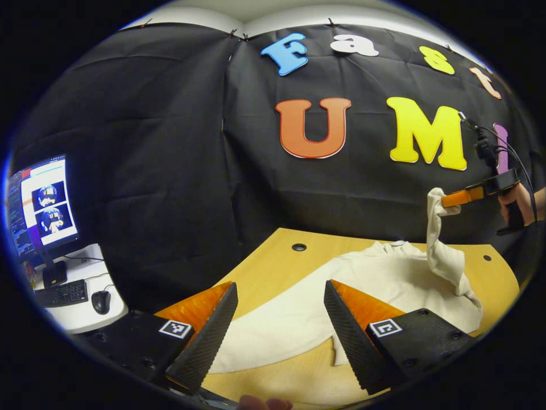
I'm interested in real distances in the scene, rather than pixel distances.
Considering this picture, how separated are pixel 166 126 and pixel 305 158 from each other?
1.919 feet

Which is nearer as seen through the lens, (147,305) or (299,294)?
(299,294)

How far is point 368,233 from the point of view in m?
0.64

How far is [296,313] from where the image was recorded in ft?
0.99

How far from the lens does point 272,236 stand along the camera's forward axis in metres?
0.68

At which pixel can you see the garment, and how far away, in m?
(376, 279), 0.362 m

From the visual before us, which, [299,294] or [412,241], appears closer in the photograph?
[299,294]

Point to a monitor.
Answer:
(41,208)

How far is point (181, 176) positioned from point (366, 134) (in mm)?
732

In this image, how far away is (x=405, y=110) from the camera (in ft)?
1.45

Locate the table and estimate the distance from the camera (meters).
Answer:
[274,262], 0.508 meters

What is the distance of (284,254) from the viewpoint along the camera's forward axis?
1.792ft

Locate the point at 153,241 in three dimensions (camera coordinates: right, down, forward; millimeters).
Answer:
(-502, 167, 631)

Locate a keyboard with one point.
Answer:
(61, 293)

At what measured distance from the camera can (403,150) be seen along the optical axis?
19.42 inches

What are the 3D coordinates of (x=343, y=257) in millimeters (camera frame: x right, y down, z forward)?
(215, 182, 510)

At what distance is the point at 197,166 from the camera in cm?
69.4

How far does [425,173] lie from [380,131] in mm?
243

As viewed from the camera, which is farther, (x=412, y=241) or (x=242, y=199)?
(x=242, y=199)

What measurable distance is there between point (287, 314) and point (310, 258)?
23.9 centimetres

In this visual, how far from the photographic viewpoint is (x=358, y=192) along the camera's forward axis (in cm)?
61.9
